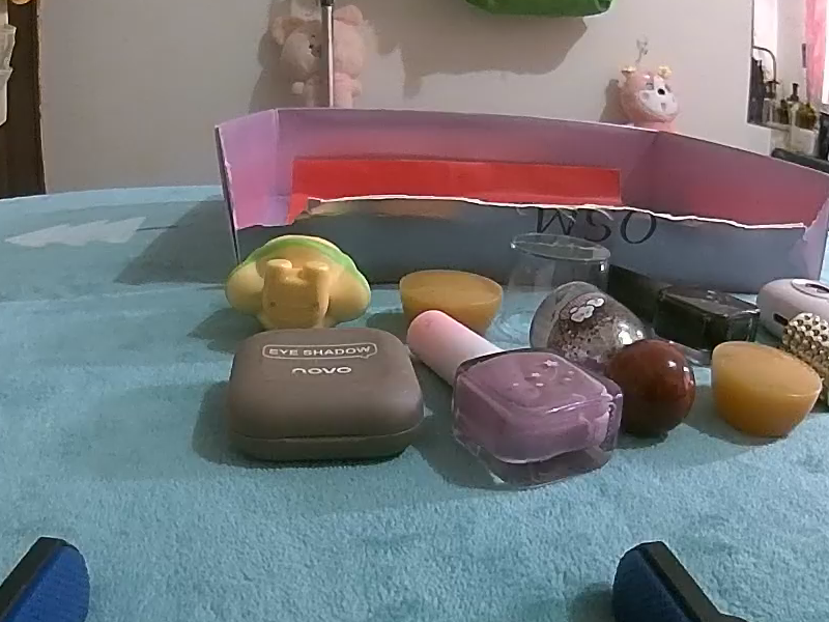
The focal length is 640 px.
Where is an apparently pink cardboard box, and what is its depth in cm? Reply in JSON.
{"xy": [683, 235], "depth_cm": 26.0}
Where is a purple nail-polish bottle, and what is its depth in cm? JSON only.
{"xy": [534, 413], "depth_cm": 14.1}
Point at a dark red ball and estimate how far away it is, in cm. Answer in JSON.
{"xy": [654, 375], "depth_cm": 15.5}
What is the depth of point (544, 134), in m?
0.45
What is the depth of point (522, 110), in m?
1.34
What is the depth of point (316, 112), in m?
0.45
